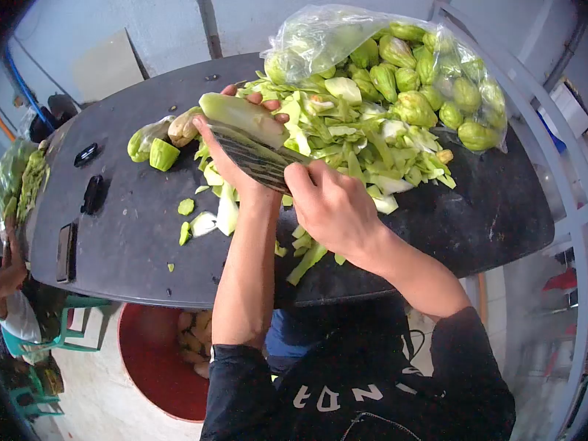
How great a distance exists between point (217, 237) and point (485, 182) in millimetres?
617

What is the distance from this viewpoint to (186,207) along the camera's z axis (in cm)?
38.6

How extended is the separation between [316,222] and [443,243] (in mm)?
303

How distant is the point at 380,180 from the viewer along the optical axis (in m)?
0.40

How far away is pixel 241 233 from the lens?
251mm

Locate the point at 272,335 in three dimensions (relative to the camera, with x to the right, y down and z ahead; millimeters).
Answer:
(-49, 251, 446)

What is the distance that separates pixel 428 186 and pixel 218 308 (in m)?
0.44

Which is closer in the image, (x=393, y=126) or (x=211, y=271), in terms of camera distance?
(x=211, y=271)

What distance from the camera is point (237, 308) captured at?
0.867 ft

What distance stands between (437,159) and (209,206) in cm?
48.4

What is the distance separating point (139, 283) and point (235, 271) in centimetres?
25.2

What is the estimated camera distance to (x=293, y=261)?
357mm

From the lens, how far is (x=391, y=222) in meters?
0.38

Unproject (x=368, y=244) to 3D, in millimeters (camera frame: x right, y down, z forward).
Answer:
(79, 25, 230)

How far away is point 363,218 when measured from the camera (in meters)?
0.22

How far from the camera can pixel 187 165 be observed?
435 millimetres

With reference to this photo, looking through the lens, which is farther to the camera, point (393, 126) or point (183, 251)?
point (393, 126)

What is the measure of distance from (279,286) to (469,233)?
1.283 ft

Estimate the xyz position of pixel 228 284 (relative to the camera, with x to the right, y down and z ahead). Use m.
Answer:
(-0.082, 0.080, 0.266)

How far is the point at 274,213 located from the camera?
0.26 meters
